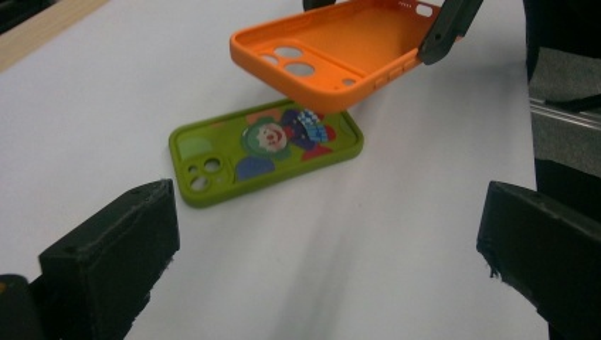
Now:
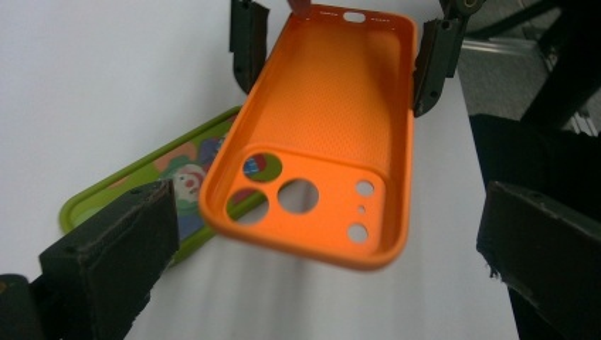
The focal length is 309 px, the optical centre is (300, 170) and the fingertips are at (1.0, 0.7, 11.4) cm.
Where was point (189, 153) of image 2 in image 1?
[274, 116]
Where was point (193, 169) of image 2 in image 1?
[275, 127]
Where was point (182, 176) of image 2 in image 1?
[265, 130]
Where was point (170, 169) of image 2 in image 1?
[257, 123]
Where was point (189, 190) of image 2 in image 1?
[268, 142]
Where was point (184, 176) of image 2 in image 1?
[267, 131]
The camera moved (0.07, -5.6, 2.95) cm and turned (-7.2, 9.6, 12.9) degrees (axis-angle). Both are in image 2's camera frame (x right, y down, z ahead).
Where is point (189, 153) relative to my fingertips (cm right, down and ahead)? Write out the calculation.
Same point in image 1: (274, 116)
Lens distortion: small
Without the rotation = (274, 116) rotated by (7.2, -9.6, -12.9) degrees = (203, 86)
Disparity in y = 86 - 153 = -67 px
Pixels from centre = 86 - 170 = -84 px
Depth = (focal length * move down - pixels from centre * move ahead) / disparity = (309 * (-5.6) - (-84) * 2.95) / (-67) = (-1730.4 - (-247.8)) / (-67) = -1482.6 / (-67) = 22.1 cm
Right of the camera = (x - centre x) * depth / focal length = (189 - 300) * 22.1 / 309 = -7.9 cm
Down from the camera = (y - centre y) * depth / focal length = (153 - 170) * 22.1 / 309 = -1.2 cm
Offset = (right, down, depth) - fingertips = (-7.9, -1.2, 22.1) - (1.0, 0.7, 11.4) = (-8.9, -1.9, 10.7) cm
Would the fingertips close on that exact spot? no
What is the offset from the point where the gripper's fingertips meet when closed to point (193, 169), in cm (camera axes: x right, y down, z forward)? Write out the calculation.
Same point in image 1: (275, 127)
Lens distortion: small
Without the rotation = (275, 127) rotated by (7.2, -9.6, -12.9) degrees = (207, 98)
Disparity in y = 98 - 169 = -71 px
Pixels from centre = 98 - 170 = -72 px
Depth = (focal length * move down - pixels from centre * move ahead) / disparity = (309 * (-5.6) - (-72) * 2.95) / (-71) = (-1730.4 - (-212.4)) / (-71) = -1518 / (-71) = 21.4 cm
Right of the camera = (x - centre x) * depth / focal length = (193 - 300) * 21.4 / 309 = -7.4 cm
Down from the camera = (y - centre y) * depth / focal length = (169 - 170) * 21.4 / 309 = -0.1 cm
Offset = (right, down, depth) - fingertips = (-7.4, -0.1, 21.4) - (1.0, 0.7, 11.4) = (-8.4, -0.8, 10.0) cm
Would the fingertips close on that exact spot? no
